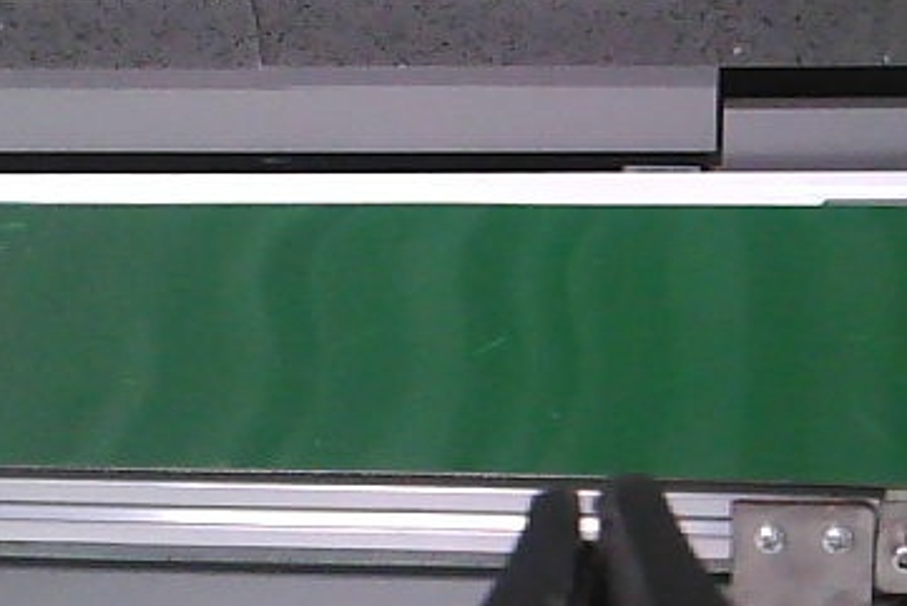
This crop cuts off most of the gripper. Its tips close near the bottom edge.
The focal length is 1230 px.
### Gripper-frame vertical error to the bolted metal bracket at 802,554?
0.101 metres down

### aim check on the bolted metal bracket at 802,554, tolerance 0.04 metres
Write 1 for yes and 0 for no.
0

